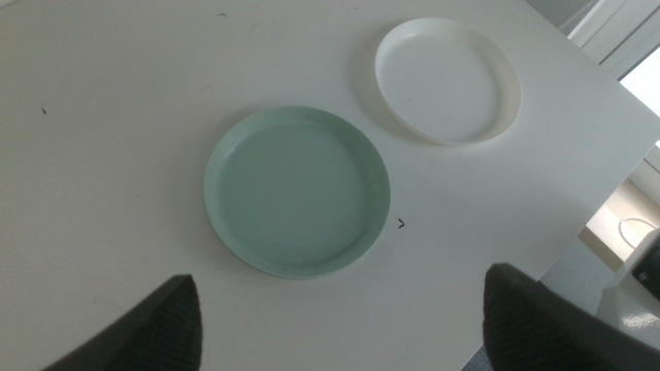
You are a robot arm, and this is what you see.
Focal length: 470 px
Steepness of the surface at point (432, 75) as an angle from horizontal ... 2 deg
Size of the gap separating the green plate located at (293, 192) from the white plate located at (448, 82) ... 0.07 metres
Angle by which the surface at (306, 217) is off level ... 0 deg
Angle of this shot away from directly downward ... 30 deg
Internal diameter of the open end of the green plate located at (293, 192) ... 0.19 metres
